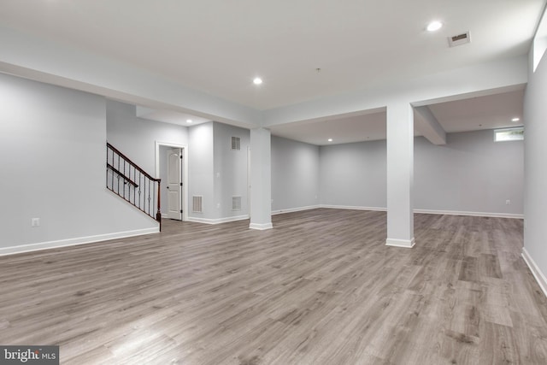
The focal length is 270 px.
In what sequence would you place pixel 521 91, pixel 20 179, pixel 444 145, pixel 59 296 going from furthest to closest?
pixel 444 145, pixel 521 91, pixel 20 179, pixel 59 296

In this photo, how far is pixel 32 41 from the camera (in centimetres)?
308

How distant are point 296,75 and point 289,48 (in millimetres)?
873

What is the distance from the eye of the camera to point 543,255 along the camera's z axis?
106 inches

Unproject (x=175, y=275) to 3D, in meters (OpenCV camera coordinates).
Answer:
(-1.13, 1.07, 3.12)

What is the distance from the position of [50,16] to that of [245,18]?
1.95 m

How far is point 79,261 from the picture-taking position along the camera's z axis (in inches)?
144

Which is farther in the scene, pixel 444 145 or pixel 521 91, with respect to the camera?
pixel 444 145

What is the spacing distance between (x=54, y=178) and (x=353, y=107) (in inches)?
208

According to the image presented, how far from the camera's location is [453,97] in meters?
4.09

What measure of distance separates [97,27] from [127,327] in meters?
2.99

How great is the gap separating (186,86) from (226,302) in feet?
12.1

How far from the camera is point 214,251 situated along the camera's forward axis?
4238 mm

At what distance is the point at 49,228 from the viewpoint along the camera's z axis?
4.44 meters

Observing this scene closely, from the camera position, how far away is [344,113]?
5070 mm

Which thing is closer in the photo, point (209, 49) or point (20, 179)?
point (209, 49)

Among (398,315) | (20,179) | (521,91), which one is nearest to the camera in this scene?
(398,315)

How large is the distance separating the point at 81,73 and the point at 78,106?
5.65 feet

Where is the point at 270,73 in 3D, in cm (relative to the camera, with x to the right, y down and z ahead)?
(-5, -166, 412)

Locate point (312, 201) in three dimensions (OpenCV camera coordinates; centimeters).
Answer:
(163, 79, 1137)

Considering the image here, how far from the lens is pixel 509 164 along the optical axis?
27.0 feet

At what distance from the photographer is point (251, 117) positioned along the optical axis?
19.9ft

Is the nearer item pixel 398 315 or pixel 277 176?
pixel 398 315
